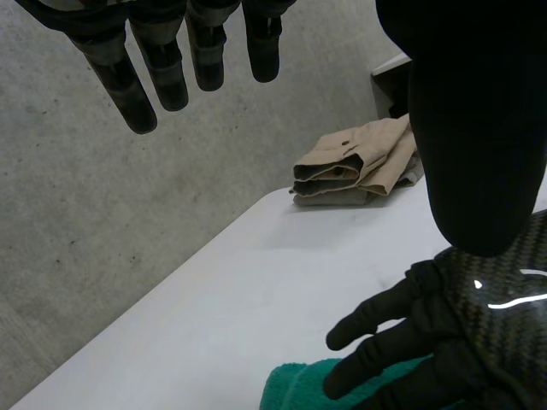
### Which is nearest the camera out of the spot at pixel (206, 289) and the spot at pixel (283, 343)?
the spot at pixel (283, 343)

### The spot at pixel (143, 347) is it farther from camera than the spot at pixel (142, 317)? Return a boolean.
false

### Are the camera and the spot at pixel (49, 62) less than 100 centimeters apart? Return a boolean.
true

### Tell me the distance from the camera to the spot at pixel (226, 171). In centimetres, please.
89.3 centimeters

### Work out how far the spot at pixel (49, 278) is from the camera's viewpoint. In centimetres, please.
57.2 centimeters

### The spot at pixel (206, 289) to the spot at pixel (142, 317), how far in centimetres?
13.3 centimeters

### From the spot at pixel (49, 278), how far is the spot at pixel (49, 62) in centimetres?
39.1 centimeters

